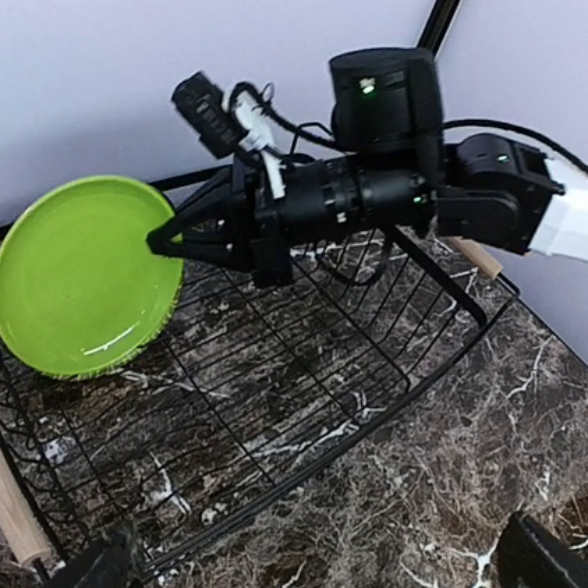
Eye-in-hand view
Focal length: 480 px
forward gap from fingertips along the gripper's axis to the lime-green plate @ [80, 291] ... 8.9 inches
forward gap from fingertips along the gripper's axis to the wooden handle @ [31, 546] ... 1.9 inches
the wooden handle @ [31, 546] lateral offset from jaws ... left 5.2 inches
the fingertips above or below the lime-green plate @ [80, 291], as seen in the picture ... below
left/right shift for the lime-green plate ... left 6.7 inches
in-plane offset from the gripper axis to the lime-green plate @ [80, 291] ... left 6.7 inches, down 1.6 inches
